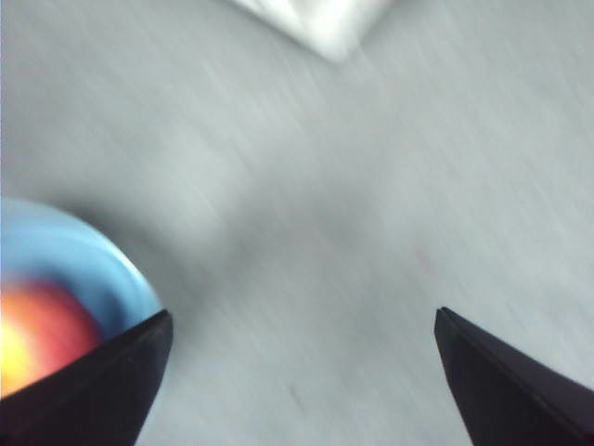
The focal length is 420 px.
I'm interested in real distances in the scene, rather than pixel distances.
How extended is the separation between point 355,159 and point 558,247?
19.7cm

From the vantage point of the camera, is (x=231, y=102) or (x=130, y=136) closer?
(x=130, y=136)

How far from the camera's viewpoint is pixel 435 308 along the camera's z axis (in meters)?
0.30

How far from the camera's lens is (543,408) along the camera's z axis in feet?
0.24

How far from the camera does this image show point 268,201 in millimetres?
277

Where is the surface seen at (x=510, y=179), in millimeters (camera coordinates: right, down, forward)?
(175, -35, 356)

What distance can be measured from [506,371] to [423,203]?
0.24 m

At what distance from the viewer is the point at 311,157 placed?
0.968 ft

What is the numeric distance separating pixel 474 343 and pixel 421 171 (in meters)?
0.24

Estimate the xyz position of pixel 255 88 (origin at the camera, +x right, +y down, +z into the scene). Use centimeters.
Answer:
(-3.4, -9.3, 29.2)

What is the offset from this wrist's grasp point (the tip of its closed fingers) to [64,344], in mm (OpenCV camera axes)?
(-94, 18, 39)

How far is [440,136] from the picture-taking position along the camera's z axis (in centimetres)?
34.0

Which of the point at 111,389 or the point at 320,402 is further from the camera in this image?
the point at 320,402

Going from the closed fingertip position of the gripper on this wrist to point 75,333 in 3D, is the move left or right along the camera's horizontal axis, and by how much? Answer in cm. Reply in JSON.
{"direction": "left", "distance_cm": 9.2}

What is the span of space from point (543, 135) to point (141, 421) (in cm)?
40.0

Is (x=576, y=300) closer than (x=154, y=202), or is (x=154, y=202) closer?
(x=154, y=202)

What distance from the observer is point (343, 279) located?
0.28m

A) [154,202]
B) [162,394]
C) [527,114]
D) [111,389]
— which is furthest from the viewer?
[527,114]

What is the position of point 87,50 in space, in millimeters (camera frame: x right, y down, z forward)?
(-133, -105, 258)

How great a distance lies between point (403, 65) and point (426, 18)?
6.0 cm

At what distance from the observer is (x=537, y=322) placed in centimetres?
33.3

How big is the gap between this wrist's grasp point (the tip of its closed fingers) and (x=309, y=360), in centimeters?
15.1

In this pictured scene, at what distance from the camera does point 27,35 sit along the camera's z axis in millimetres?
248

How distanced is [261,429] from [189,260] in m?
0.11

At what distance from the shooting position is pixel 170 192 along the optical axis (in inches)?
10.06

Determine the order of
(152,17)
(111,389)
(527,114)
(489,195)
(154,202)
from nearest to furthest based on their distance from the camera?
1. (111,389)
2. (154,202)
3. (152,17)
4. (489,195)
5. (527,114)

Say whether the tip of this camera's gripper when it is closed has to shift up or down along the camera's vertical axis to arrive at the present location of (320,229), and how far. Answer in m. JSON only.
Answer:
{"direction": "up", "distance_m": 0.025}
